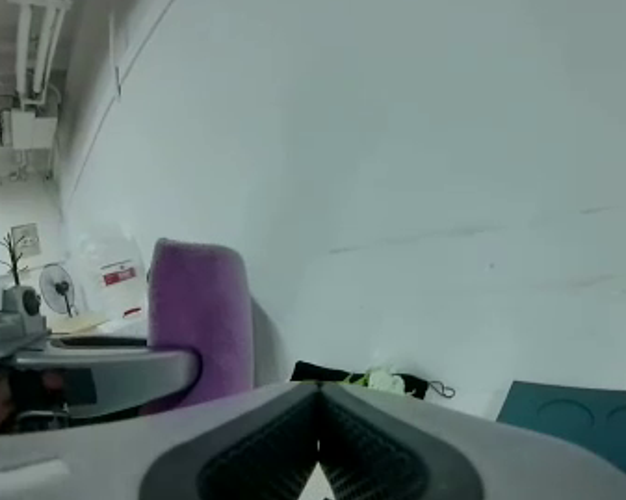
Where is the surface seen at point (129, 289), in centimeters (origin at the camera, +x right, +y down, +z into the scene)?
(-99.1, 21.2, 136.7)

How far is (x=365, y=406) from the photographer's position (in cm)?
8.5

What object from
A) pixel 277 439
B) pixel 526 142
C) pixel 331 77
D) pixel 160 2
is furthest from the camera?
pixel 160 2

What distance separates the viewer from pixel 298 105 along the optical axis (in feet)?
1.960

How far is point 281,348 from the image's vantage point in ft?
2.617

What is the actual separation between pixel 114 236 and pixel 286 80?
133.7cm

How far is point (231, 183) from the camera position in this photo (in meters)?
0.795

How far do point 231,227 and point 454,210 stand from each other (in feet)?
2.047

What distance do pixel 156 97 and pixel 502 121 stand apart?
1223 mm

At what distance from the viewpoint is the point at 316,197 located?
0.617 metres

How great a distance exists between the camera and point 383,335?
57.8 centimetres

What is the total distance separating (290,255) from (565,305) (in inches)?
22.93

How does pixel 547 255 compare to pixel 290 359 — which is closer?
pixel 547 255

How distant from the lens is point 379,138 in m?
0.501

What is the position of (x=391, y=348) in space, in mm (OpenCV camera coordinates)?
(166, 212, 573)

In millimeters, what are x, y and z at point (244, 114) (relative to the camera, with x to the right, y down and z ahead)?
(-188, -367, 709)

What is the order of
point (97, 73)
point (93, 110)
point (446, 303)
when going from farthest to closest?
1. point (93, 110)
2. point (97, 73)
3. point (446, 303)

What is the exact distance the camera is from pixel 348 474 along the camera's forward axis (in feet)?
0.271

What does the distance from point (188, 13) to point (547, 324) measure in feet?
4.440

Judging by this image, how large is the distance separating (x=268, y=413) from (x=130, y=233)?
1713mm

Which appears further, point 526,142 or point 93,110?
point 93,110

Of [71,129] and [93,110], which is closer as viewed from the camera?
[93,110]

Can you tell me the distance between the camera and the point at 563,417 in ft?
0.865
